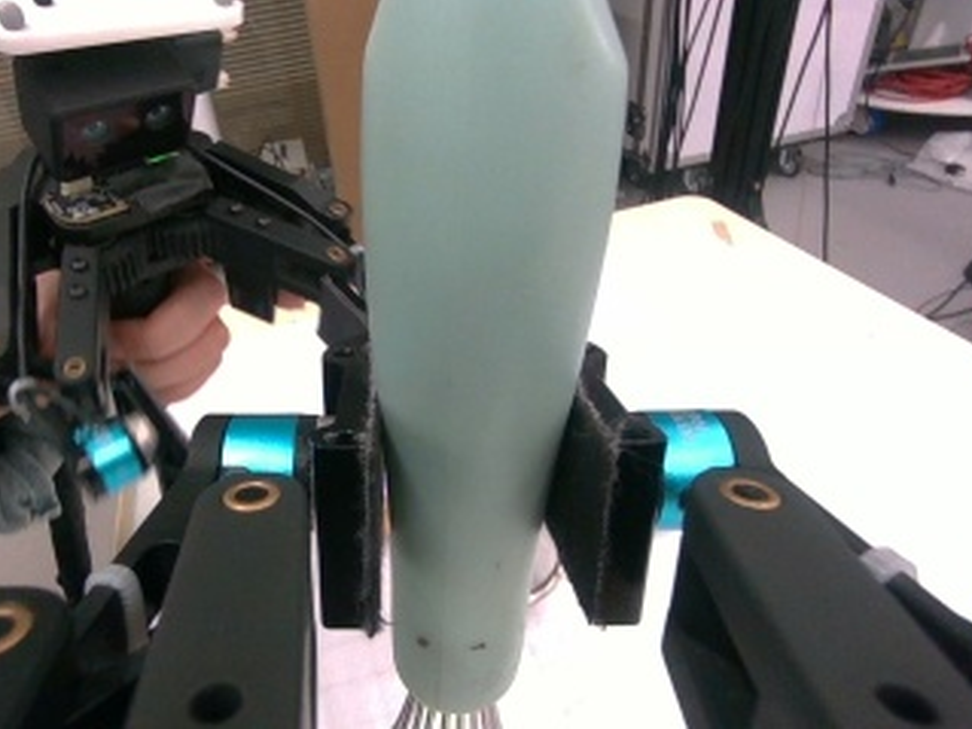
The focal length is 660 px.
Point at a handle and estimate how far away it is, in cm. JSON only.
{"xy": [492, 303], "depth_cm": 7.2}
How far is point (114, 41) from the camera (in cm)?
16.2
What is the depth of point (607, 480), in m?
0.08
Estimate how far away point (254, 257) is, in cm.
20.6
